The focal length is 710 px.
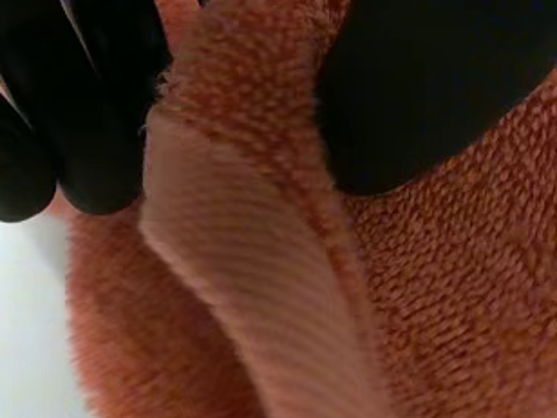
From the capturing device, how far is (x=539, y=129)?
0.12 meters

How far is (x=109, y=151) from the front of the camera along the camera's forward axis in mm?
124

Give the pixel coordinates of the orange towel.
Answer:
(326, 379)

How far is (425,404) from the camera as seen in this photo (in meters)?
0.11

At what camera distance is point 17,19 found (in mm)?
119

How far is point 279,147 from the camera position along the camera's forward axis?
0.10 metres
